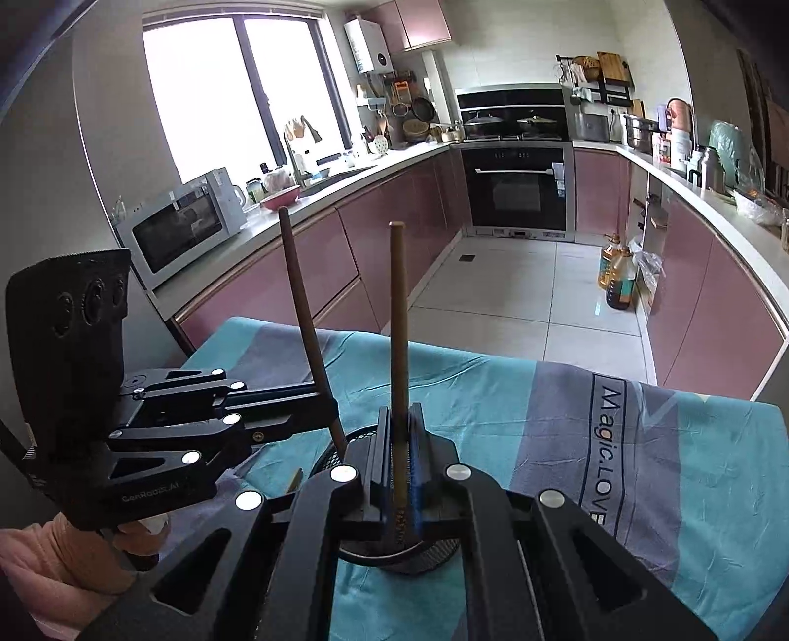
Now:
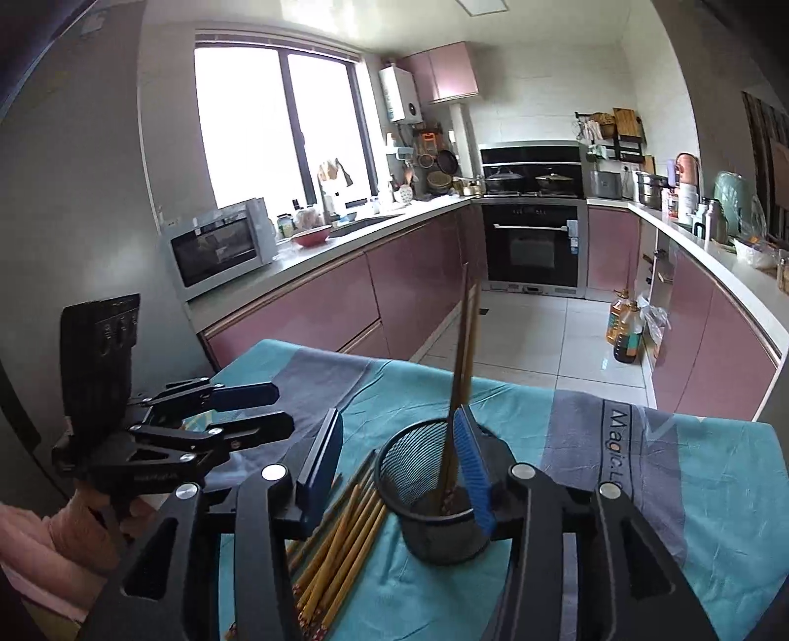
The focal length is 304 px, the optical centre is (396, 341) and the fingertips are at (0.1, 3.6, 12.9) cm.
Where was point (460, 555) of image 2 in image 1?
[421, 568]
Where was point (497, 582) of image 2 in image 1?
[462, 594]
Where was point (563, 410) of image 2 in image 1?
[546, 388]
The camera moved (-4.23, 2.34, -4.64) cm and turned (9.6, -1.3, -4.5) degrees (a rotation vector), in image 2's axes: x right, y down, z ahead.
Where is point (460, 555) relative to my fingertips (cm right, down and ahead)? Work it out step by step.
Same point in image 1: (421, 568)
Lens distortion: too large to triangulate
Estimated depth ≈ 19.0 cm
Right of the camera ≈ 4.9 cm
Down from the camera ≈ 16.7 cm
From the fingertips = (right, down, depth) − fingertips = (4.9, 16.7, 19.0) − (0.1, 3.6, 12.9) = (4.8, 13.1, 6.1) cm
Would closing now pinch that exact spot? no
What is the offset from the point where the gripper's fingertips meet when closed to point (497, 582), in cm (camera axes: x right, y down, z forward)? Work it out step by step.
Same point in image 1: (462, 594)
Lens distortion: too large to triangulate
Estimated depth ≈ 17.2 cm
Right of the camera ≈ 7.9 cm
Down from the camera ≈ 18.9 cm
From the fingertips = (right, down, depth) − fingertips = (7.9, 18.9, 17.2) − (0.1, 3.6, 12.9) = (7.8, 15.3, 4.3) cm
Would closing now pinch that exact spot? no
